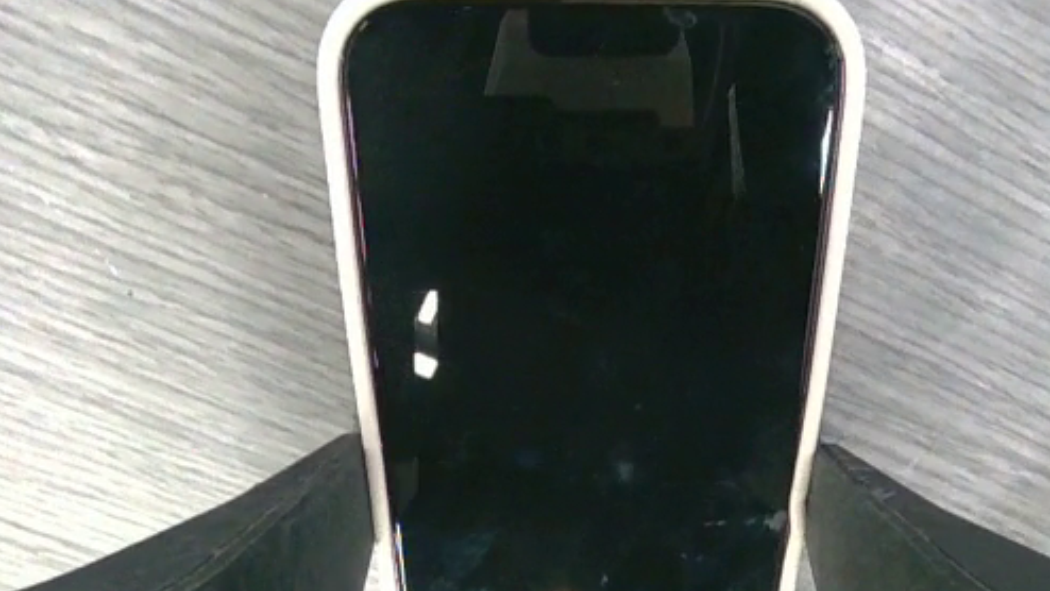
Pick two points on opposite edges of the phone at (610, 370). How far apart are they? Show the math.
Real size ~ 7.6 cm
Opposite edges: (353, 370), (825, 370)
Size in pixels = 825 - 353 = 472 px
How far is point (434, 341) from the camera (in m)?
0.130
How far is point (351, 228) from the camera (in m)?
0.123
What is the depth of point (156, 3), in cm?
11.8
